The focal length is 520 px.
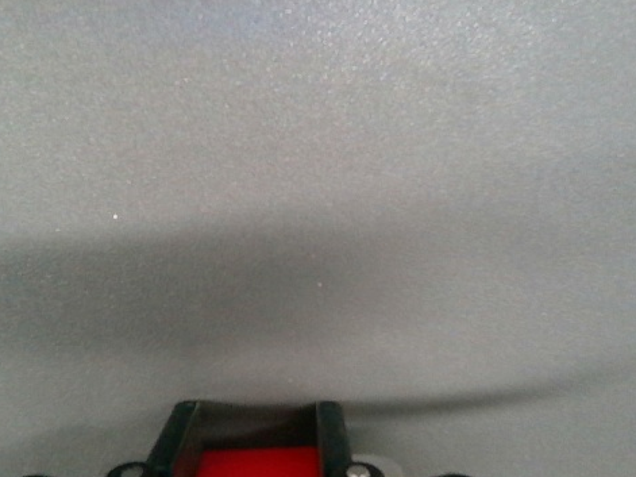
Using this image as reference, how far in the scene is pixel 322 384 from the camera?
151 mm

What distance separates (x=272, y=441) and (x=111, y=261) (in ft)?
0.231

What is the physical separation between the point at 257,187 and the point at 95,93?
4.9 cm

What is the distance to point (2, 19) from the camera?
130 millimetres

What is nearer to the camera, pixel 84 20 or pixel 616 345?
pixel 84 20

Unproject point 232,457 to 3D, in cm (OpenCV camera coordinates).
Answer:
(-2.4, 6.2, 14.5)

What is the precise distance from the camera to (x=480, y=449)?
0.519 feet

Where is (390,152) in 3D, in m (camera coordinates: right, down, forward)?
(0.019, -0.023, 0.143)

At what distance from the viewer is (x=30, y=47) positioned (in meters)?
0.132

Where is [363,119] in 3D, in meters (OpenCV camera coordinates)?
(0.012, -0.032, 0.141)

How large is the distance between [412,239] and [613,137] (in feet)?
0.198

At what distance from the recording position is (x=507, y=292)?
151 mm

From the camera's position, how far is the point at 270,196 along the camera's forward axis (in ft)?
0.467

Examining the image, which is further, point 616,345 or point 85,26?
point 616,345

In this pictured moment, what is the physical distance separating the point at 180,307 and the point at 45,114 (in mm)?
63

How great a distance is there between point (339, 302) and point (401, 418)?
4.0 cm

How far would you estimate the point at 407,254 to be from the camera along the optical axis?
0.148 m

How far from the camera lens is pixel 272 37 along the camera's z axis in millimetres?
136

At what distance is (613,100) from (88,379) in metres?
0.165

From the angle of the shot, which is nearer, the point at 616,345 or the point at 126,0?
the point at 126,0

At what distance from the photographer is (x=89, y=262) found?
0.463 feet
